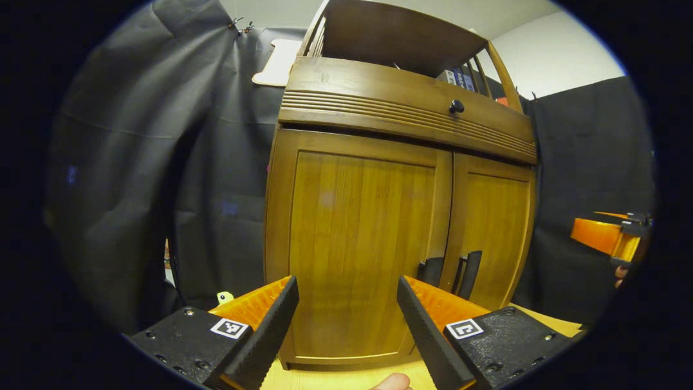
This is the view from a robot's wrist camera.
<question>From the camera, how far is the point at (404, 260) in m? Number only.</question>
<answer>0.283</answer>
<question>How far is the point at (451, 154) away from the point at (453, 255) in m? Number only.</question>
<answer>0.190</answer>
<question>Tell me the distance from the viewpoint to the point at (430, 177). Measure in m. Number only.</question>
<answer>0.289</answer>
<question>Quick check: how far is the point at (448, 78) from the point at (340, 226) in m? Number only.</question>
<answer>0.669</answer>
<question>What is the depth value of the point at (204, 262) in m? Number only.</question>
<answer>0.538</answer>
